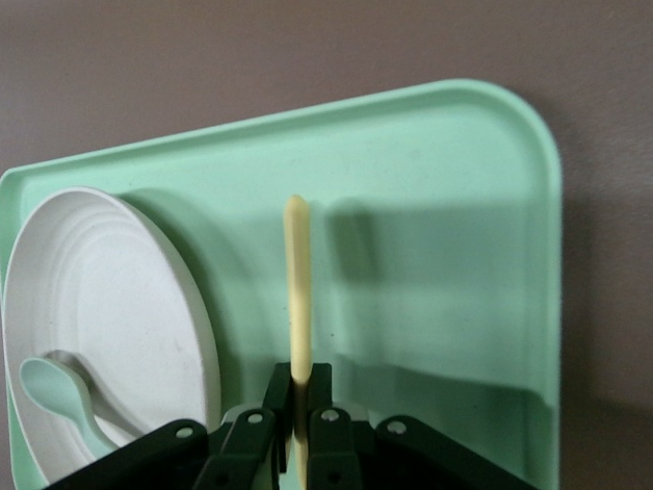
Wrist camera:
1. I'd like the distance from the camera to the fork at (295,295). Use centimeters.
13.8cm.
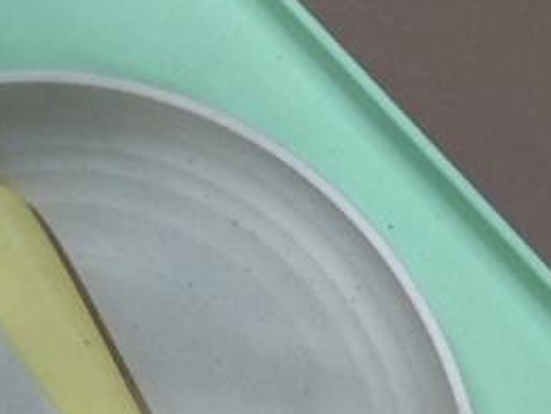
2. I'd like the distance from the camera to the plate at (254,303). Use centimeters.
20.4cm.
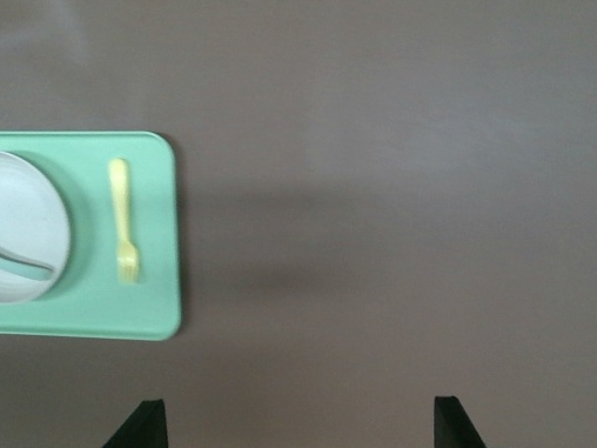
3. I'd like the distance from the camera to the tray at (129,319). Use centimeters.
61.2cm.
